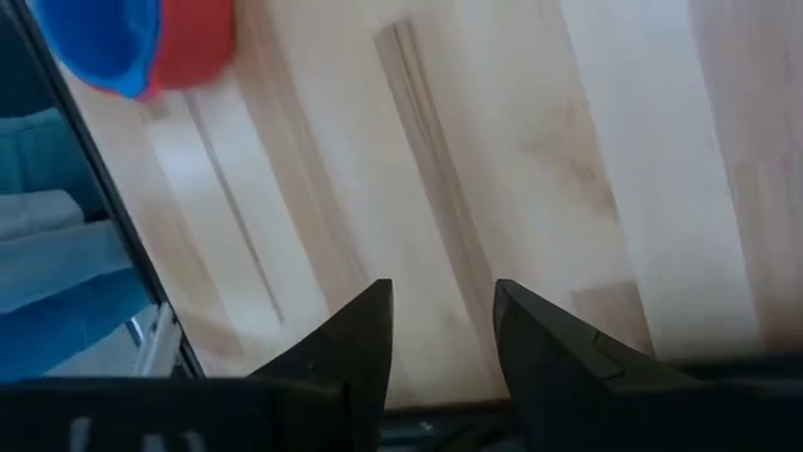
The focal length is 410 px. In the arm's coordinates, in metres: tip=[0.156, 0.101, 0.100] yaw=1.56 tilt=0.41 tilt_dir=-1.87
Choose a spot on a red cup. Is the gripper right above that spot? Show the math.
Red cup: pixel (202, 52)
Where the gripper would land: (512, 219)
Error right in the image ≈ -0.165 m
Error up in the image ≈ 0.083 m
Image right, in the arm's axes = (cos(yaw), sin(yaw)) = (cos(1.56), sin(1.56)) = (0.011, 1.000)
Image up, in the arm's axes = (-sin(yaw), cos(yaw)) = (-1.000, 0.011)
Move = error right × image right + error up × image up = -0.165 × (0.011, 1.000) + 0.083 × (-1.000, 0.011) = (-0.085, -0.164) m
Goal = tip + move = (0.156, 0.101) + (-0.085, -0.164) = (0.071, -0.063) m
Distance to move = √((-0.085)² + (-0.164)²) = 0.185 m
Lined up (within 0.02 m)? 0.185 ≥ 0.02, so no
